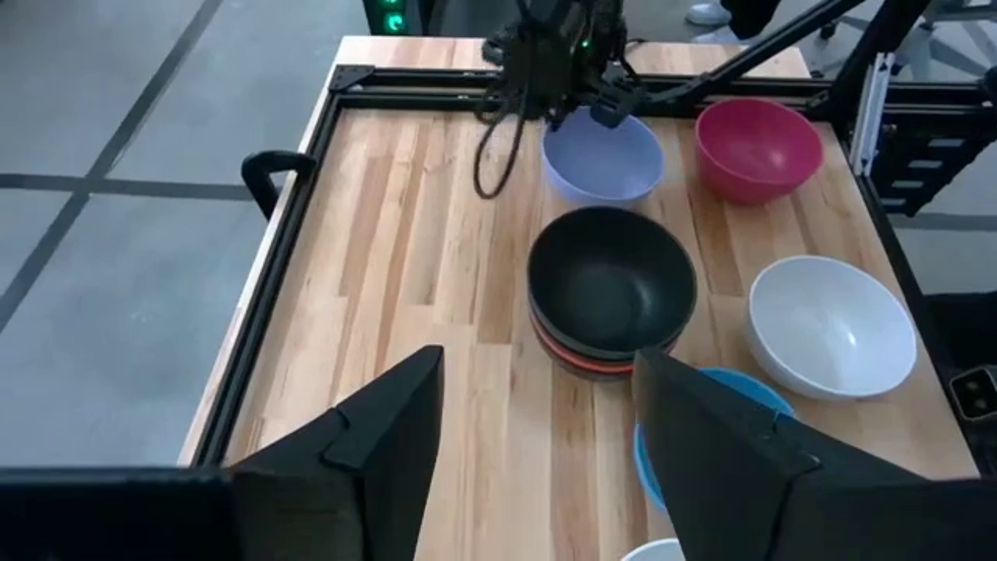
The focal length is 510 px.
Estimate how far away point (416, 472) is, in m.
0.084
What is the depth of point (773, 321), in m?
0.532
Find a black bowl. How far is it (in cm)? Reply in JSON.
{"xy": [611, 275], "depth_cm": 51.5}
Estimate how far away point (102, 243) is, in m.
1.745
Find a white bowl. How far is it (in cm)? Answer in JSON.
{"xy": [832, 340], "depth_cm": 52.9}
